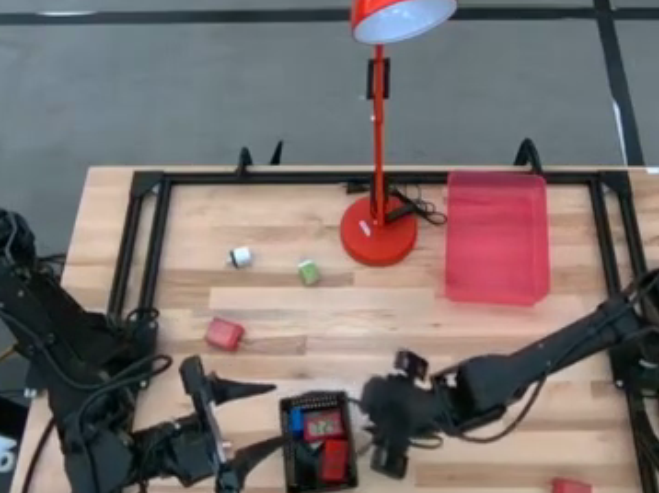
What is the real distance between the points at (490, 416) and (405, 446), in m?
0.182
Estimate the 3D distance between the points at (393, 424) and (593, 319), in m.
0.267
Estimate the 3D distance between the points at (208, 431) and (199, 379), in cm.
6.4
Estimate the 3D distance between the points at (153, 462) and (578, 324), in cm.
49.7
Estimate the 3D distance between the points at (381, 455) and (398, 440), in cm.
10.7
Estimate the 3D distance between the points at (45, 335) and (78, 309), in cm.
19.8
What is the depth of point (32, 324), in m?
0.651
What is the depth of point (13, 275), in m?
0.653
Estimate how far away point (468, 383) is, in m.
0.720
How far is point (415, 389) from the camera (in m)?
0.811
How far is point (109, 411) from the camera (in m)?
0.652
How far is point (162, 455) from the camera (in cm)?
63.7
